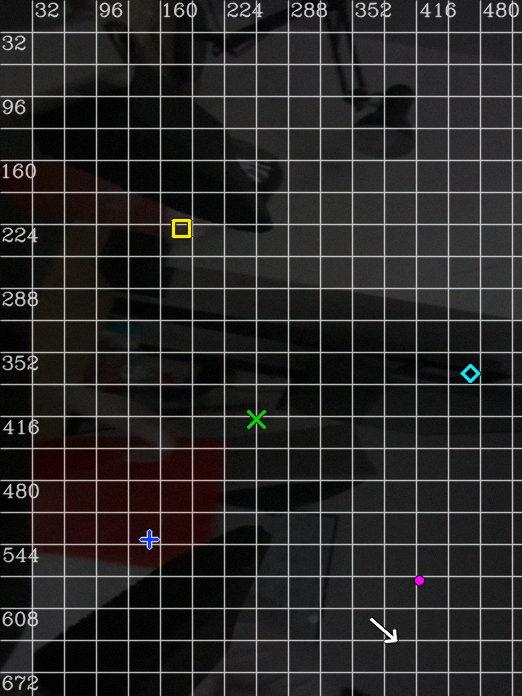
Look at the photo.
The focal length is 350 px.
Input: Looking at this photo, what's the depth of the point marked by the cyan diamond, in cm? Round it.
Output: 100
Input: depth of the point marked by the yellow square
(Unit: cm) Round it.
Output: 43
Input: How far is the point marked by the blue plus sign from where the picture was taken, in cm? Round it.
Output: 22
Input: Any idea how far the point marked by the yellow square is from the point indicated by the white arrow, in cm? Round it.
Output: 304
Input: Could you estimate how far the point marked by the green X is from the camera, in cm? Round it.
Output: 292
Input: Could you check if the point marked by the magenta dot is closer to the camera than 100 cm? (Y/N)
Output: N.
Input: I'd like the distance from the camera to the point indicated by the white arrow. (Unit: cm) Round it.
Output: 242
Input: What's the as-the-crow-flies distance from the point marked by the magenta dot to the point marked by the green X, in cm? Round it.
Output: 147
